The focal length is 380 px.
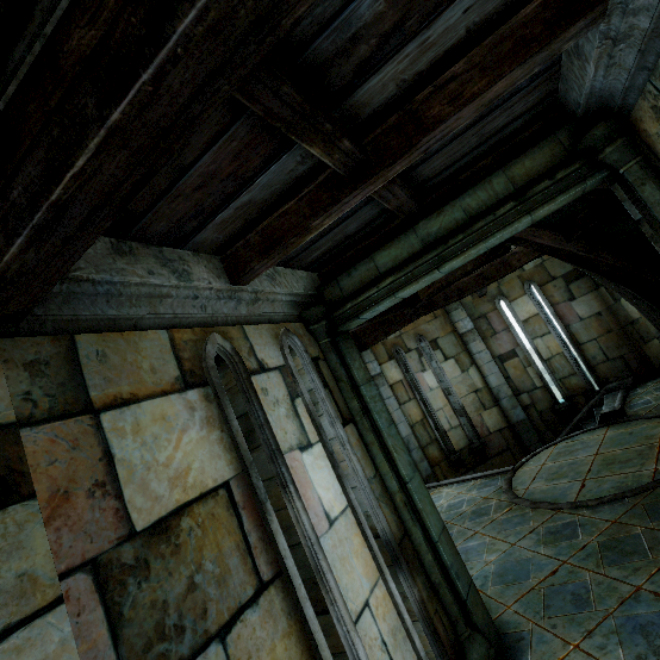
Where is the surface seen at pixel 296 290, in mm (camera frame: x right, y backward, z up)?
(-364, -4014, 434)

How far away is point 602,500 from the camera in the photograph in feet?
18.6

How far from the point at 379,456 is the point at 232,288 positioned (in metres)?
2.27

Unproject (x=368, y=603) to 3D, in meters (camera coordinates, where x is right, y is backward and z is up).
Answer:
(0.29, -2.95, -2.03)

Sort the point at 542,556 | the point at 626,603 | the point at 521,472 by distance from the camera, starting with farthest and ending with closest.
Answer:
the point at 521,472 > the point at 542,556 > the point at 626,603

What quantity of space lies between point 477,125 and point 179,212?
2.47m

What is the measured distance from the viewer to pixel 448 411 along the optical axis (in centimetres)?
1153

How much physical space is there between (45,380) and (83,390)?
7.0 inches

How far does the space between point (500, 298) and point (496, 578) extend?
8.36 meters

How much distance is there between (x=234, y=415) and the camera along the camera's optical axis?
2675 millimetres

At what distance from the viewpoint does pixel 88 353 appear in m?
2.08

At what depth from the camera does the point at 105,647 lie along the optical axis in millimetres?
1589

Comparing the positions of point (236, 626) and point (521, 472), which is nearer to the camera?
point (236, 626)

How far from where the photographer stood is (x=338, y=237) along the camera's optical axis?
13.0 feet

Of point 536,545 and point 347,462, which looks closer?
point 347,462

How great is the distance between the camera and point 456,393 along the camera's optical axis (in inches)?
459

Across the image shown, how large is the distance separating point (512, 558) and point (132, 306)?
229 inches

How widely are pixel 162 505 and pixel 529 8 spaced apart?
335 cm

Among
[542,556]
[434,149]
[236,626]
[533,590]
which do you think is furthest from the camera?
[542,556]

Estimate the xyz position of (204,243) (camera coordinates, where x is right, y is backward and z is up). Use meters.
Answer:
(-0.97, -2.90, 0.67)

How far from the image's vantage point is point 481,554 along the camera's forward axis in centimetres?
586

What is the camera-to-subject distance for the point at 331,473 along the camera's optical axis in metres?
3.33

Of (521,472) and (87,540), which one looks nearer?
(87,540)
